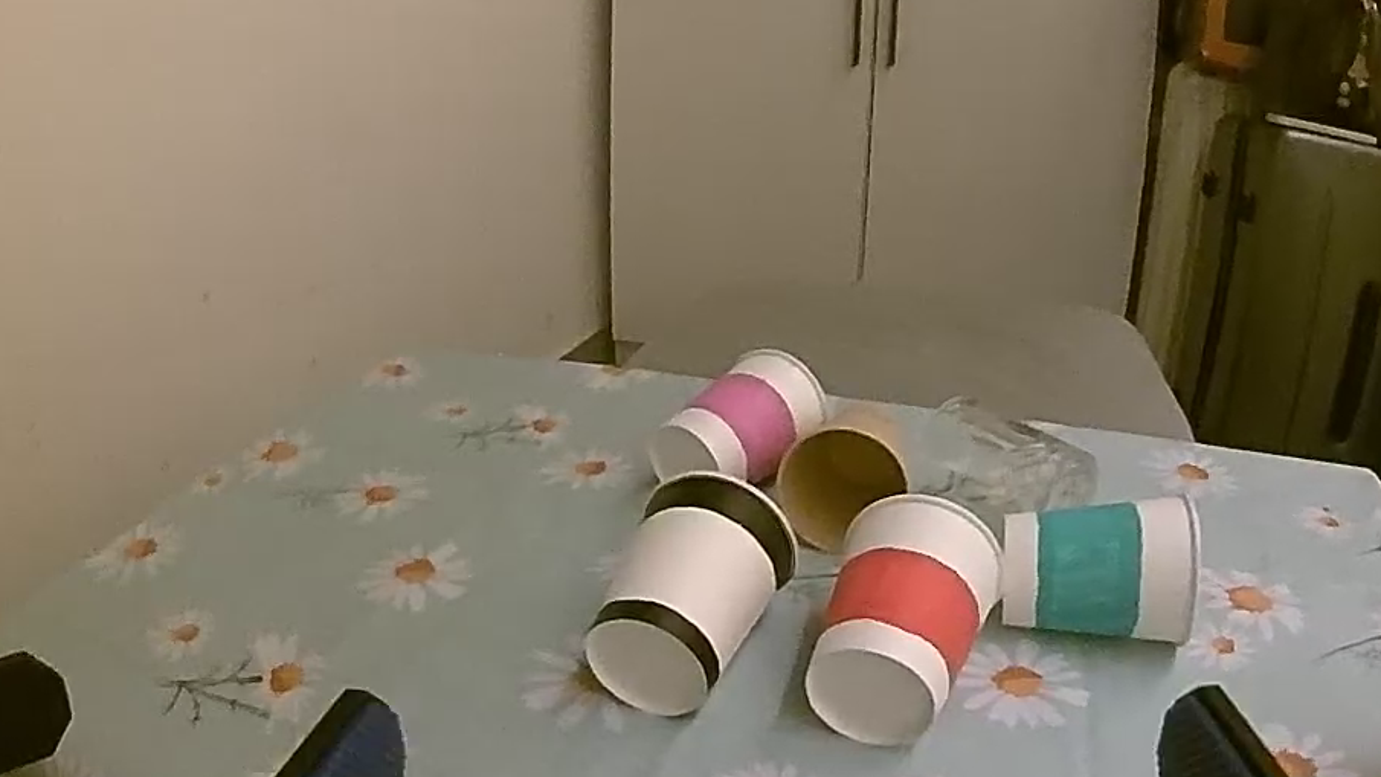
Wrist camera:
Question: Pulling a string tight with the teal-banded cup located at 1094,570 as the anchor and the black-banded white cup located at 705,570 as the far end, which way does it stretch in the image, left or right?
Answer: left

Question: Looking through the camera, which side of the black-banded white cup located at 705,570 does the teal-banded cup located at 1094,570 sit on, right or left?
Answer: right

